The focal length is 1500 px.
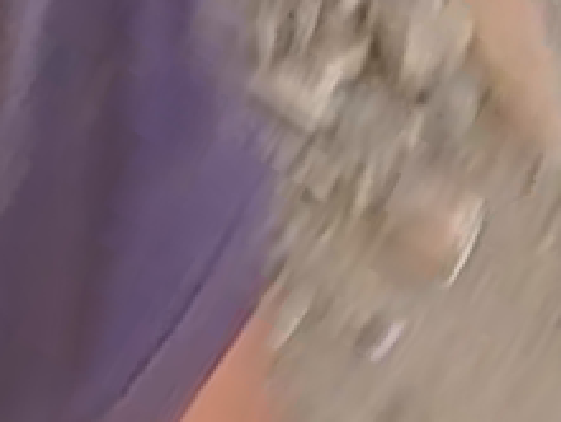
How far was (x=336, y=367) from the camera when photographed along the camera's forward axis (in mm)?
955

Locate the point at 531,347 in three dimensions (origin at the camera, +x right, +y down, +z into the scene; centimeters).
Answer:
(15.4, 8.3, 91.7)

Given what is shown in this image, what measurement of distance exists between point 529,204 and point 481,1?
138mm

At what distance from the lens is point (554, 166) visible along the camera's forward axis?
986 millimetres

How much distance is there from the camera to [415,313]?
3.116 feet

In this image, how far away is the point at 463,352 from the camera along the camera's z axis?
930 millimetres

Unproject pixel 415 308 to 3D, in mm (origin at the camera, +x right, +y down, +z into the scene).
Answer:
(85, 62, 950)

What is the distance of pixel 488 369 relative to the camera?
92.1 centimetres

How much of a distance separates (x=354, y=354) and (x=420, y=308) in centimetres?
5.1

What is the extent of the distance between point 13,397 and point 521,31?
826 millimetres

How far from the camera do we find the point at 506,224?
0.986 meters

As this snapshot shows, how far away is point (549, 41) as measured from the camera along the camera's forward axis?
98.9 centimetres

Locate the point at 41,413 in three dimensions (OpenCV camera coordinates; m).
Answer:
(-0.033, 0.028, 0.206)

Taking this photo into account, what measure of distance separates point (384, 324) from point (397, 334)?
1.0 centimetres

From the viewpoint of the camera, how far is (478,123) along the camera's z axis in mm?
997

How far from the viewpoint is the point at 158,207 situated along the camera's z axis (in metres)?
0.216
